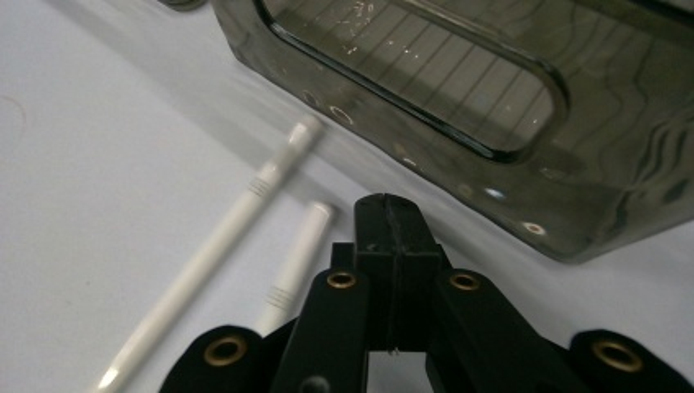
From the camera's point of view, is the spot at pixel (657,81) more than 100 millimeters away?
A: Yes
B: No
-> B
From the camera's point of view, is the spot at pixel (552,279) more than 200 millimeters away?
A: Yes
B: No
-> B
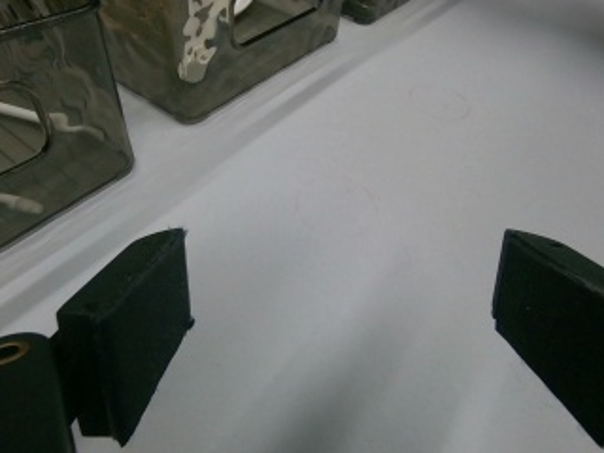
From the camera's point of view, is the spot at pixel (467,199) more than 120 millimeters away?
A: No
B: Yes
-> B
From the camera's point of view, is the spot at pixel (529,155) more than 100 millimeters away?
A: Yes
B: No
-> A
